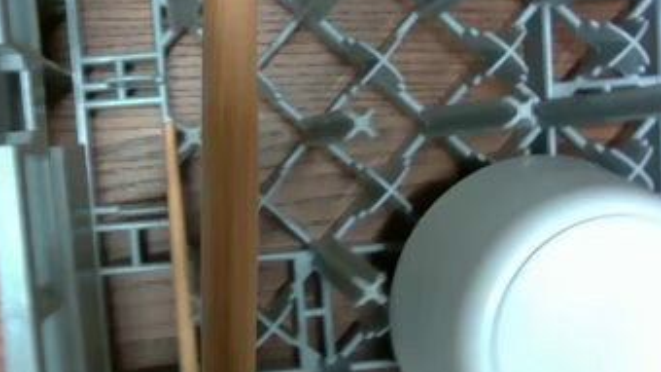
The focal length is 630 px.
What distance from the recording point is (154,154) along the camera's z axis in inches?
10.76

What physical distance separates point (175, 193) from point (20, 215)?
8.1cm

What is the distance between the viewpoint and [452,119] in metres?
0.26

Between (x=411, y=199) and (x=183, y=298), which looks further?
(x=411, y=199)

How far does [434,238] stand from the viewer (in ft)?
0.79

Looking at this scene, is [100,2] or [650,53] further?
[650,53]

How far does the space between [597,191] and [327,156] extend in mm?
114

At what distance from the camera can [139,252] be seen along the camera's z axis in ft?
0.86

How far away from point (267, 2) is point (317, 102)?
49mm

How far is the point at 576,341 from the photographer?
0.20 meters

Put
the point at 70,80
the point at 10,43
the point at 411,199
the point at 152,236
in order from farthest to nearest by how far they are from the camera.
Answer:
the point at 411,199
the point at 152,236
the point at 70,80
the point at 10,43

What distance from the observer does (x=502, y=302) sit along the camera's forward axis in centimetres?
20.7

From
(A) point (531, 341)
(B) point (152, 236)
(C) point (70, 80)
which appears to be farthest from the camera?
(B) point (152, 236)

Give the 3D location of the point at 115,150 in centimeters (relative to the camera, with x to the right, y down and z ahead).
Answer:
(-9.6, -1.6, 27.0)

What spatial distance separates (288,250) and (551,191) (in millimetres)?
112

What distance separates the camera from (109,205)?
0.876ft

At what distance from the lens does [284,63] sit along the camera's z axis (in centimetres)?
28.5

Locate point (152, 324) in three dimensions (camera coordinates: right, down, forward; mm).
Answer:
(-81, 62, 275)

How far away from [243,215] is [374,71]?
0.21m

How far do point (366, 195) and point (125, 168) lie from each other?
0.11m

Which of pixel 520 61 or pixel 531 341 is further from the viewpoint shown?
pixel 520 61

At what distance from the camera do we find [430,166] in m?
0.30

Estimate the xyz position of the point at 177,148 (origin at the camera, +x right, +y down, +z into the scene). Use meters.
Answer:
(-0.062, -0.015, 0.251)
